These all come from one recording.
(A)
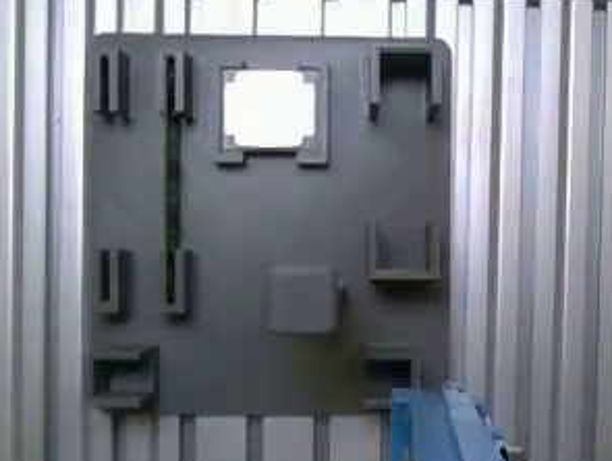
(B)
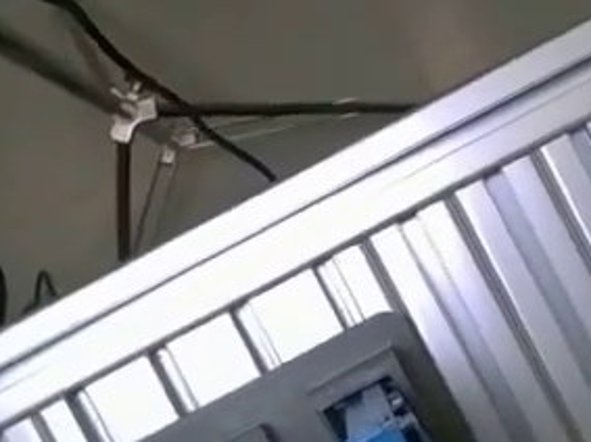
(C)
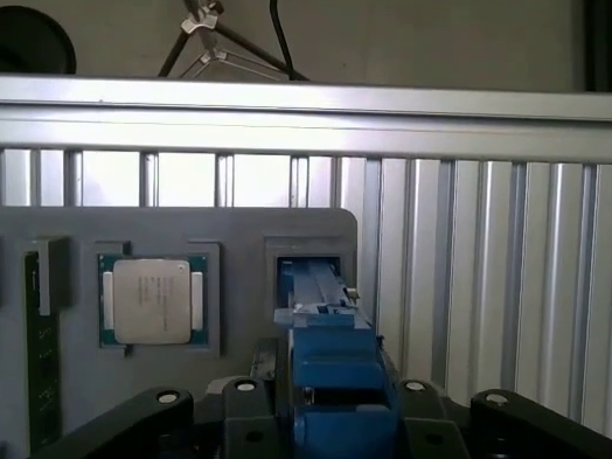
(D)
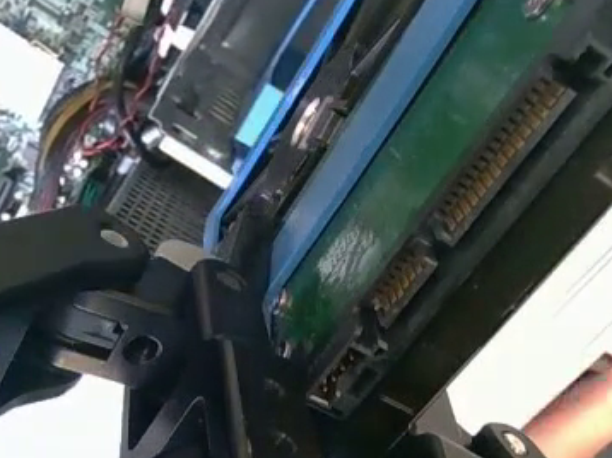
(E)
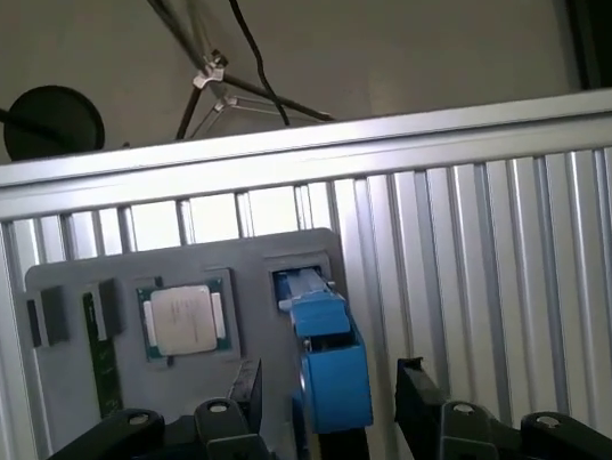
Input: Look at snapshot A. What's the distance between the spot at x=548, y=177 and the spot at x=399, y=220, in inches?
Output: 3.7
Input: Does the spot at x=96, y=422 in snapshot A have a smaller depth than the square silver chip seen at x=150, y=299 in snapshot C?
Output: No.
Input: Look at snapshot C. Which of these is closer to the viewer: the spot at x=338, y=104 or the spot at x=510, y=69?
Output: spot at x=338, y=104
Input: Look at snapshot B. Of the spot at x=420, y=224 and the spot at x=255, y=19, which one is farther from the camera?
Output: spot at x=255, y=19
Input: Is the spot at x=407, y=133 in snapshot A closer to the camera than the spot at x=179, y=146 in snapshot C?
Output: No.
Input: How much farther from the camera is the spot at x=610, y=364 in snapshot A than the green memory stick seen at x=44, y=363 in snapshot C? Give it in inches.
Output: 9.7
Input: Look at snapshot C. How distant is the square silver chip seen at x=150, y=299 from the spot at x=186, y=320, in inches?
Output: 0.8
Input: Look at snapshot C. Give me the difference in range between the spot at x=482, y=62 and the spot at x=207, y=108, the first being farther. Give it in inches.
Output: 33.5
